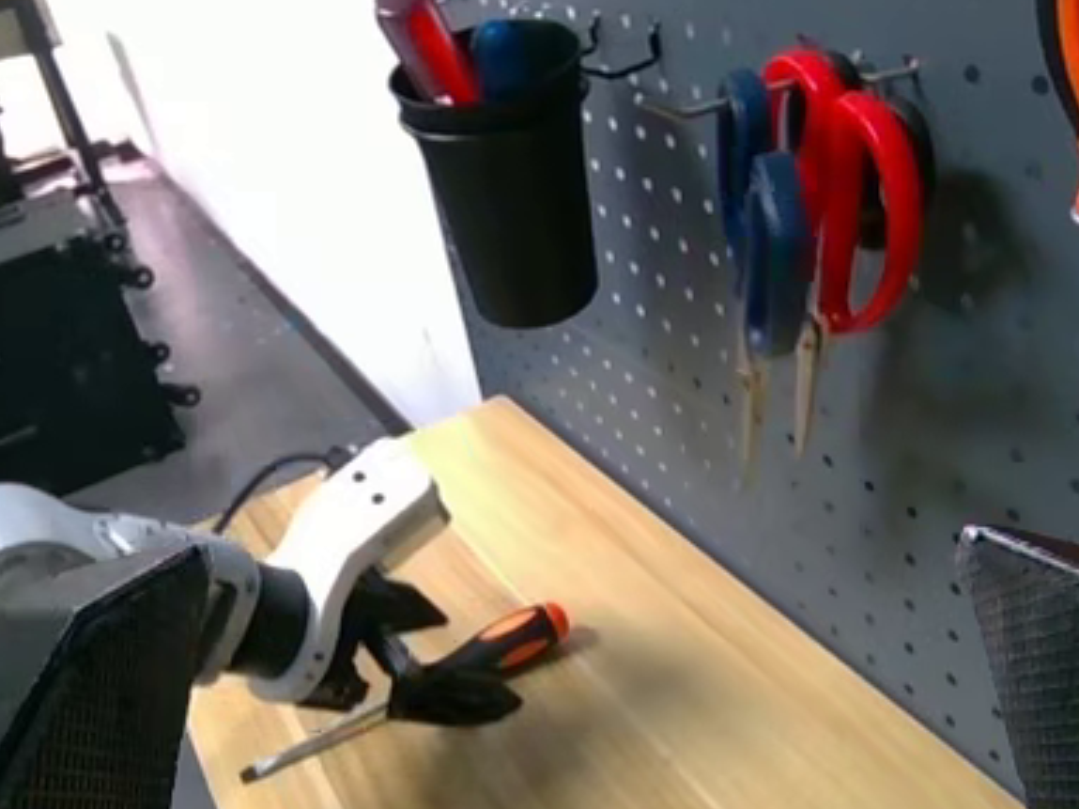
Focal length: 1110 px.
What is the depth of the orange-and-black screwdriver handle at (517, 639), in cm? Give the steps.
True span ≈ 6.2 cm
Endpoints: (462, 672), (564, 612)
Apparent span = √((564 - 462)² + (672 - 612)²) = 118 px
Distance = focal length · true span / apparent span = 1110 · 6.2 / 118 = 58.3 cm
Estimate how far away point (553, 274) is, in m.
0.476
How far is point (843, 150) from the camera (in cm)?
32.1
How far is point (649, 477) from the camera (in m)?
0.641
